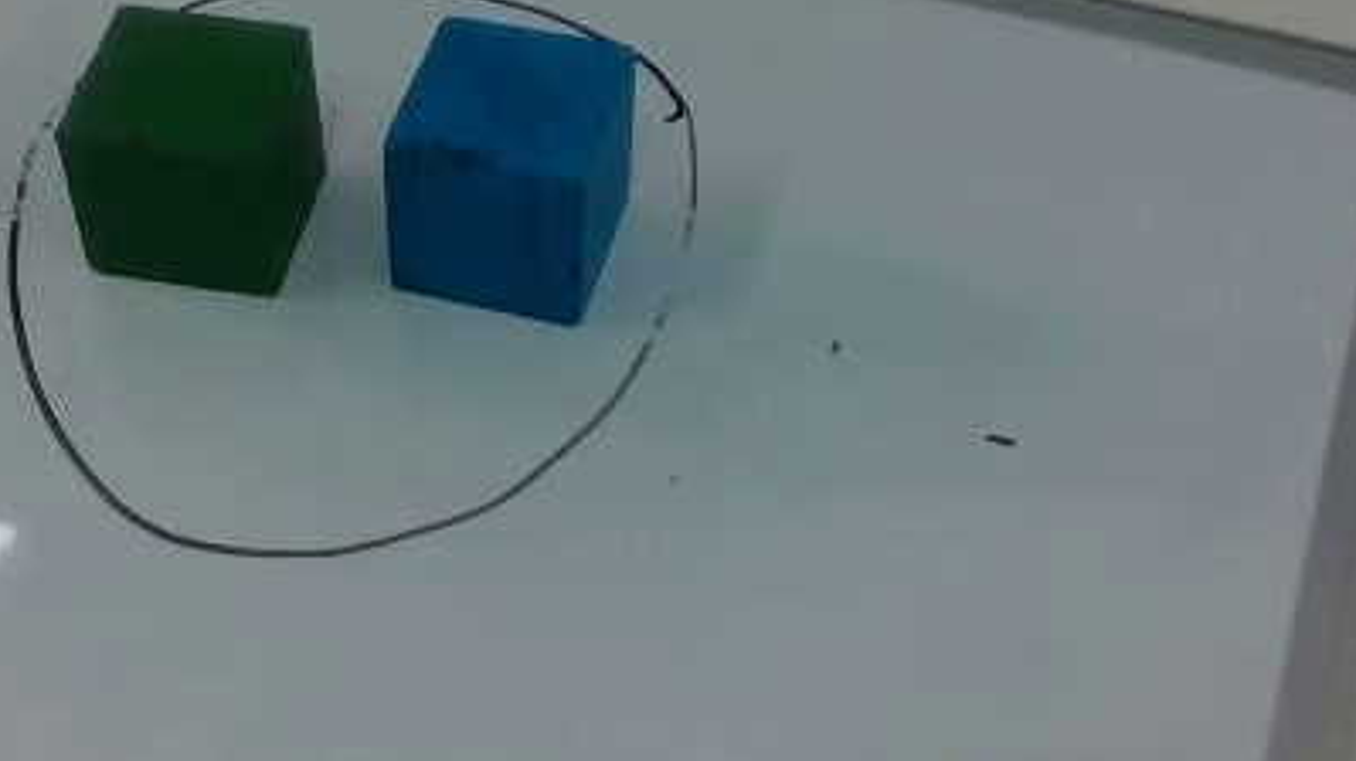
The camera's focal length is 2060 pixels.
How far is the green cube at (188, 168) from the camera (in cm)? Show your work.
Physical size: about 6.7 cm
Opposite edges: (174, 283), (208, 17)
Size in pixels = sqrt((208 - 174)^2 + (283 - 17)^2) = 268 px
Depth = focal length * physical size / size in pixels = 2060 * 6.7 / 268 = 51.5 cm
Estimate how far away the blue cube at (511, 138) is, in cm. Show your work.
Physical size: about 6.8 cm
Opposite edges: (479, 307), (532, 33)
Size in pixels = sqrt((532 - 479)^2 + (307 - 33)^2) = 279 px
Depth = focal length * physical size / size in pixels = 2060 * 6.8 / 279 = 50.2 cm
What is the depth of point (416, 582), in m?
0.462
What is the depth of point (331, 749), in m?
0.435
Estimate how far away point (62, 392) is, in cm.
50.5
